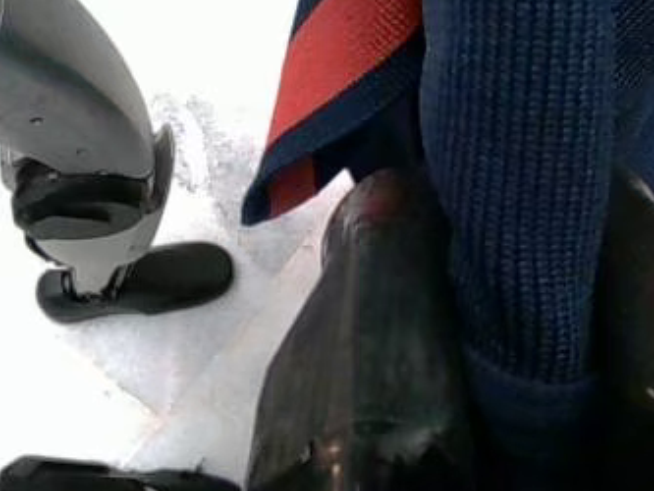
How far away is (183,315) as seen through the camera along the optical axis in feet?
2.676

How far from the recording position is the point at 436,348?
2.38 inches

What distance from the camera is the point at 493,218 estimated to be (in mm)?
62

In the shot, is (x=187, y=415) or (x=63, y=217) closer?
(x=63, y=217)

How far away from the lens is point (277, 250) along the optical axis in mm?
831

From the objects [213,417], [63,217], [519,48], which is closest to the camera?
[519,48]

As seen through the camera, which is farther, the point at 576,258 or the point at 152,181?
the point at 152,181

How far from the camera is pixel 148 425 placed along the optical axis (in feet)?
2.580

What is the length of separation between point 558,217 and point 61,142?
391 mm

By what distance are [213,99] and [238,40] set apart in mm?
79

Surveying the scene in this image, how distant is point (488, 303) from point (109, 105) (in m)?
0.378

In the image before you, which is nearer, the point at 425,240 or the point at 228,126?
the point at 425,240

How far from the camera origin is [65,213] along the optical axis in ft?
1.551

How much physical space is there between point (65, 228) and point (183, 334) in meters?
0.337

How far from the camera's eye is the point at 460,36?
0.060 meters

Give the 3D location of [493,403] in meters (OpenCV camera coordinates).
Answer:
(0.014, 0.013, 0.063)

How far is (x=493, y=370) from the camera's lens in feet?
0.207

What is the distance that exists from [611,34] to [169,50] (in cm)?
89.4

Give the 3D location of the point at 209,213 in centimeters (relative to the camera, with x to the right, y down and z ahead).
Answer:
(-12.0, -3.5, 84.6)

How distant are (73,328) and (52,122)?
0.455 meters

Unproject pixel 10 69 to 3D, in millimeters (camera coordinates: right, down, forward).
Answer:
(-134, -76, 355)

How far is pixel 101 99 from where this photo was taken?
0.407 meters

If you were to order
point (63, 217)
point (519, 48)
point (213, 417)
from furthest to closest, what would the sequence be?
point (213, 417)
point (63, 217)
point (519, 48)
